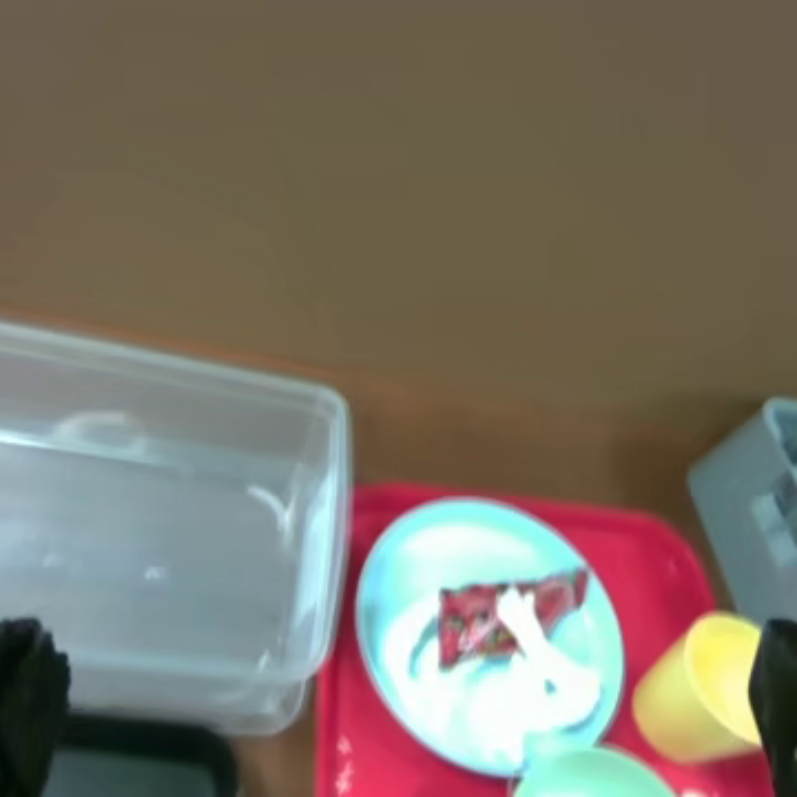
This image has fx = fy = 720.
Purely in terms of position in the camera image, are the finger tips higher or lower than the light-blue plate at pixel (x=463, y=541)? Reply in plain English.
The finger tips are lower in the camera image.
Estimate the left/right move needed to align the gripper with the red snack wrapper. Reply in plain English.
About 4.2 cm to the right, I think.
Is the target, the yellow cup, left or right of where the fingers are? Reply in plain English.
Should be right.
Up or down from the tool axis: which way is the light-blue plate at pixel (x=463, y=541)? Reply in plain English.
Move down.
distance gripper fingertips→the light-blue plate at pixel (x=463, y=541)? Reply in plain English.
Close to 43.0 cm.
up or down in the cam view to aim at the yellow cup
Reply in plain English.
Down, in the camera frame.
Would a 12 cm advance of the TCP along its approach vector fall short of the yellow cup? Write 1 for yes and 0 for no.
1
